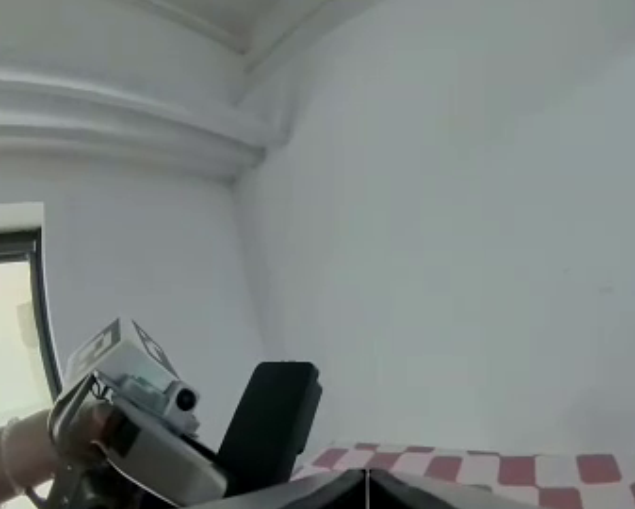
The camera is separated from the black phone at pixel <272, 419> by 0.139 metres.
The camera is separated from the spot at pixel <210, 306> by 1.558 metres.
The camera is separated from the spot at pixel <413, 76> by 1.112 metres.
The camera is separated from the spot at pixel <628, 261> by 0.588 metres.
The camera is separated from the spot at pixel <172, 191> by 1.596 metres.
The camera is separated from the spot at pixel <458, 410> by 0.917 metres.
